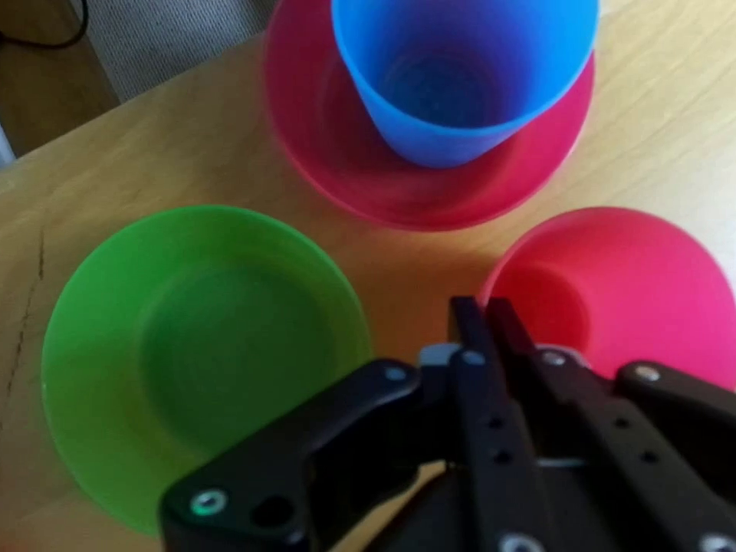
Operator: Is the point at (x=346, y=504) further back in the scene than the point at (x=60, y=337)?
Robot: no
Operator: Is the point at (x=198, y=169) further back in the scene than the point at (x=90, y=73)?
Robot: no
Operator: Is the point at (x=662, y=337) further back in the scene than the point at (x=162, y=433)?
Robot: no
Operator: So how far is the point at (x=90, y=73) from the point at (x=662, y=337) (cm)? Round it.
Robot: I get 114 cm.
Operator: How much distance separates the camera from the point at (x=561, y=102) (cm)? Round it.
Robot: It's about 21 cm away.
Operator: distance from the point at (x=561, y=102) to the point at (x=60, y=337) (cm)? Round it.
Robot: roughly 21 cm
